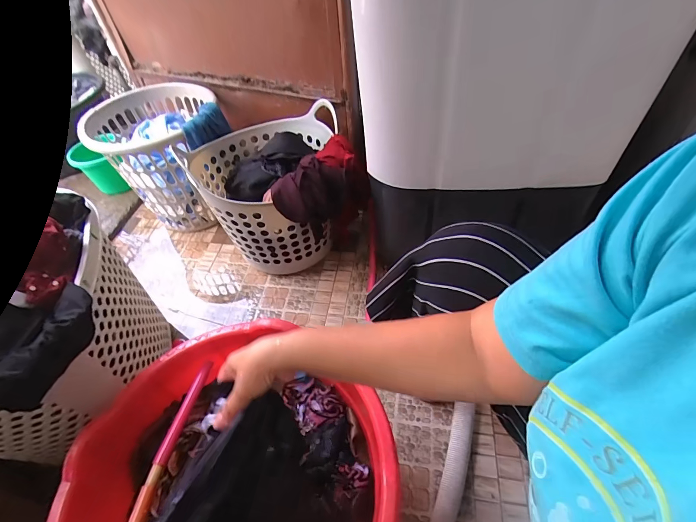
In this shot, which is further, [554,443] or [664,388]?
[554,443]

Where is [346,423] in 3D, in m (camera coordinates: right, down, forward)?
(-0.003, 0.280, 0.594)

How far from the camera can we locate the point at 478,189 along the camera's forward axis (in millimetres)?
709

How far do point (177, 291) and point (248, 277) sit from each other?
236mm

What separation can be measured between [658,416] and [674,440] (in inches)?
0.47

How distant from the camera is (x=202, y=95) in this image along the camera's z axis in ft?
3.44

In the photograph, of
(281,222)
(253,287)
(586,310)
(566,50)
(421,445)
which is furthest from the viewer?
(253,287)

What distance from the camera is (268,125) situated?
38.02 inches

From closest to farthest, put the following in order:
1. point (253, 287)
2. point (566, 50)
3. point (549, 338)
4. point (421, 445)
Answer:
point (549, 338) < point (566, 50) < point (421, 445) < point (253, 287)

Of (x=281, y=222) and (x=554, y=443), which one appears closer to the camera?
(x=554, y=443)

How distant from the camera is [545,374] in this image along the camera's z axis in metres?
0.27

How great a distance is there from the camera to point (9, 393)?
41.6 cm

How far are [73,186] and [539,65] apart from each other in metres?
1.58

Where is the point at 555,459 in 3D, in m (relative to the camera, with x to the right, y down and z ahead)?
(0.137, 0.132, 0.228)

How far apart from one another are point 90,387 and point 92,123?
78.7 centimetres

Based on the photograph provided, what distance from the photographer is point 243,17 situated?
92.8 cm

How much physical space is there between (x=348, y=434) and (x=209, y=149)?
30.58 inches

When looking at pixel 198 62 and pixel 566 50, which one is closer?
pixel 566 50

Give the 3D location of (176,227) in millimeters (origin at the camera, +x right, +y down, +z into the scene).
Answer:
(-564, -111, 1127)

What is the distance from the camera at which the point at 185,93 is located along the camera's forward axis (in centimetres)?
105.0

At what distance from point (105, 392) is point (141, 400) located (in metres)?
0.08

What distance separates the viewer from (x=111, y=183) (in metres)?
1.22

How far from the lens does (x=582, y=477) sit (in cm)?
21.0
